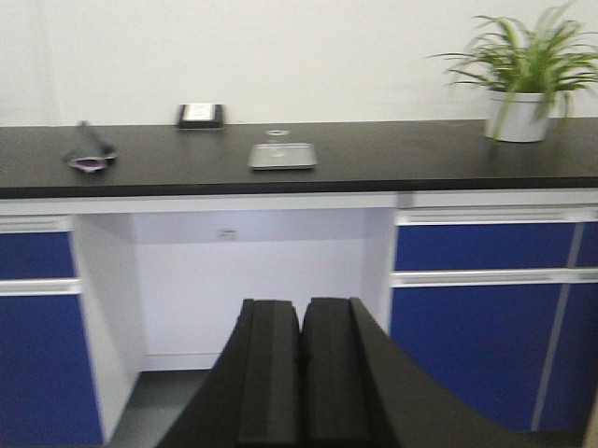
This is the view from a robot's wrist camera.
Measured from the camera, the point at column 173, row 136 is 1.4 metres away.
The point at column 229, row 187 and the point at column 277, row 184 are 0.1 metres apart.
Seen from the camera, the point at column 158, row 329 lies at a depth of 1.5 metres.
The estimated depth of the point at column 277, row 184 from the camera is 0.9 metres.
